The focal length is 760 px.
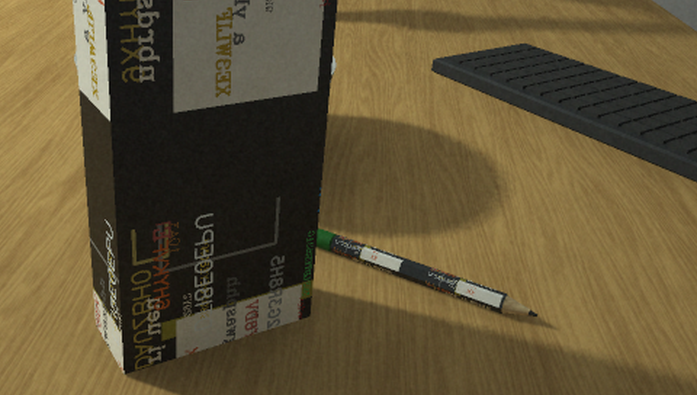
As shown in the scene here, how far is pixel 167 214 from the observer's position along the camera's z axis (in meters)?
0.30

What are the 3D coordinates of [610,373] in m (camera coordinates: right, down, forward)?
(0.120, 0.082, 0.367)

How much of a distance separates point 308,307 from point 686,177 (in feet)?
1.10

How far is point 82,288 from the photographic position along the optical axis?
1.250ft

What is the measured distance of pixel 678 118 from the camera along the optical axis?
640 mm

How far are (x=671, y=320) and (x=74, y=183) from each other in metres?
0.36

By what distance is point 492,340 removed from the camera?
379 mm

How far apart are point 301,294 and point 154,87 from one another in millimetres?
136

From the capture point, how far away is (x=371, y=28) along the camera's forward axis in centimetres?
87.8

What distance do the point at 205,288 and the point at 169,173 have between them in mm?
62

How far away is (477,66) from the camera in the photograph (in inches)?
28.43

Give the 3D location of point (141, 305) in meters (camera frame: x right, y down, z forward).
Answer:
(-0.088, 0.046, 0.317)

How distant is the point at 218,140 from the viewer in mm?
303

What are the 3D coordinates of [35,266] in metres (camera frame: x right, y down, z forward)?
(-0.167, 0.037, 0.394)

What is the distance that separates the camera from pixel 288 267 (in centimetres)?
35.6

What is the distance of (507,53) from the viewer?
2.526ft
